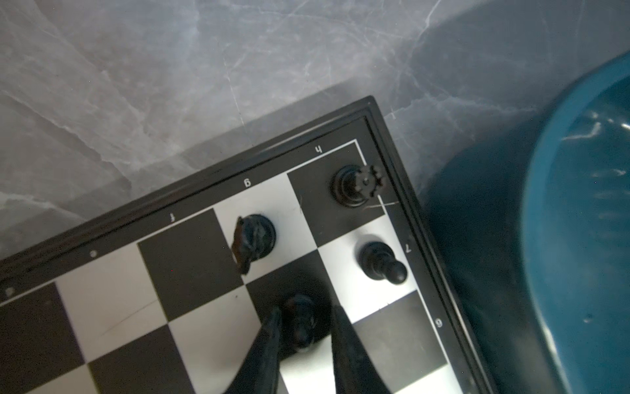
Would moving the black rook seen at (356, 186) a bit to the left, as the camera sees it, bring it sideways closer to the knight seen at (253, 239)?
Yes.
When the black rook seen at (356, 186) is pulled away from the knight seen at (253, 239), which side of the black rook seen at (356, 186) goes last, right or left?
Left.
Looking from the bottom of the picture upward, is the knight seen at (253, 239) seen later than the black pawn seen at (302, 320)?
Yes.
